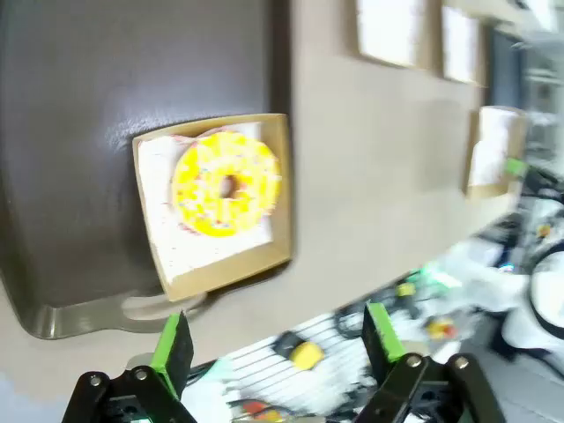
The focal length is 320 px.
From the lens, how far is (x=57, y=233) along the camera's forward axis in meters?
0.230

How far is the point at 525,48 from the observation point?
579 millimetres

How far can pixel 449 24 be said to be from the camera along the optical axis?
41.2cm

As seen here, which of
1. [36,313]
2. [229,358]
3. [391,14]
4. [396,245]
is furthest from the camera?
[229,358]

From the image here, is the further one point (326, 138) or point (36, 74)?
point (326, 138)

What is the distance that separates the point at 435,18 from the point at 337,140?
11.21 inches

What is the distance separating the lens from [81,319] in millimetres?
248

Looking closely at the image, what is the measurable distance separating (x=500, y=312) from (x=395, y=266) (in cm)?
54.2

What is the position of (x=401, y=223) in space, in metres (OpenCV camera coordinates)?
(0.186, 0.012, 0.471)

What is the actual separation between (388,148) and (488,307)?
25.61 inches

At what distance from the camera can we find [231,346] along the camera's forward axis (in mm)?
363

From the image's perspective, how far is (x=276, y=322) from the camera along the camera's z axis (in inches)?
15.40

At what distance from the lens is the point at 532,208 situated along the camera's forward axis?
172.1cm

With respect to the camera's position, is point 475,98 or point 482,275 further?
point 482,275

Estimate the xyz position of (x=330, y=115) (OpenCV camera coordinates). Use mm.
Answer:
(55, -113, 345)

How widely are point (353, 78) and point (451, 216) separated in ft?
1.184

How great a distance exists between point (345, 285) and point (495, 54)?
22.33 inches

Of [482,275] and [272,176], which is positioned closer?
[272,176]

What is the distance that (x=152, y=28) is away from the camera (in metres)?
0.223

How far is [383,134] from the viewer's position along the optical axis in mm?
396

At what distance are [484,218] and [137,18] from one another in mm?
773

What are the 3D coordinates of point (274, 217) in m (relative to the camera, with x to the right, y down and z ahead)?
(-0.007, 0.002, 0.324)

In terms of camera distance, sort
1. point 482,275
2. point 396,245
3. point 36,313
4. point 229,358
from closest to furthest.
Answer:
1. point 36,313
2. point 396,245
3. point 229,358
4. point 482,275
